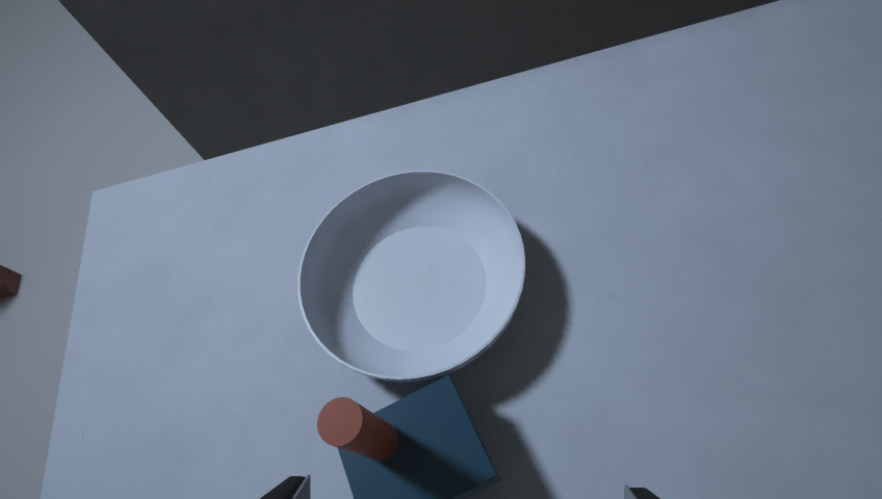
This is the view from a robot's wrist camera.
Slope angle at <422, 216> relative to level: 30°
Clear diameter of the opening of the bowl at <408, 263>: 15.2 cm
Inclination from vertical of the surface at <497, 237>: 46°
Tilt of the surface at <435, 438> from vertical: 90°
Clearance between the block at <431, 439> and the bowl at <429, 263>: 0.6 cm
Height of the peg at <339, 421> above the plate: 6.8 cm
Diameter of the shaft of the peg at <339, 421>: 2.0 cm
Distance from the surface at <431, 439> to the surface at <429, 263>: 13.8 cm
